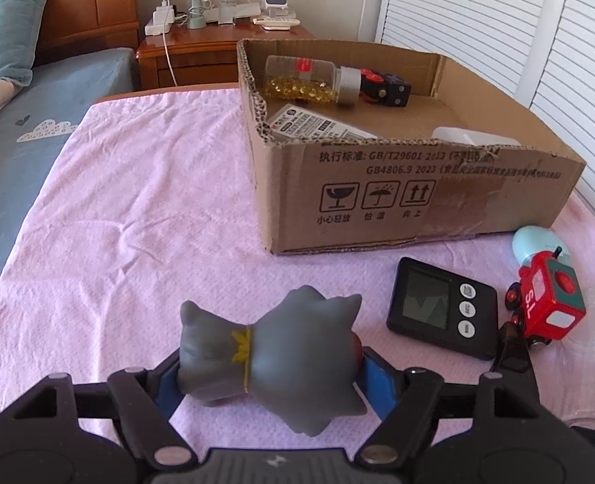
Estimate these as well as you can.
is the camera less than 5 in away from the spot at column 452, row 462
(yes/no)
Yes.
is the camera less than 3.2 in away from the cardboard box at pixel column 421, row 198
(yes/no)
No.
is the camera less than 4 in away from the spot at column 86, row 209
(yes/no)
No.
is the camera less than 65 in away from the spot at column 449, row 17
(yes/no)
Yes.
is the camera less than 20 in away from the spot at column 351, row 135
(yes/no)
Yes.
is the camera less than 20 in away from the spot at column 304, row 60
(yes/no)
Yes.
